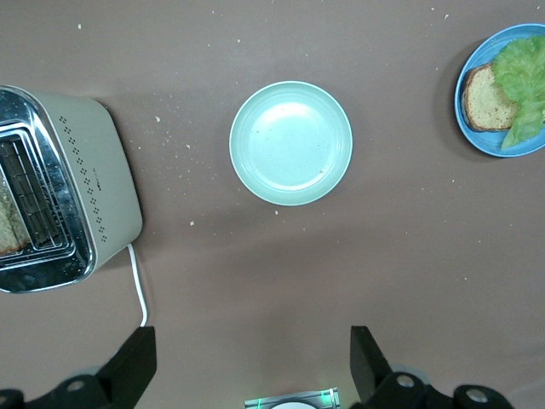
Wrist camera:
Prompt: In an unaltered print of this photo, which half, right or left, should you tell a friend to check for the toaster?
A) left
B) right
Response: A)

Prompt: If the robot shifts sideways to the camera's left, does it go toward or away from the toaster?
A) toward
B) away from
Response: A)

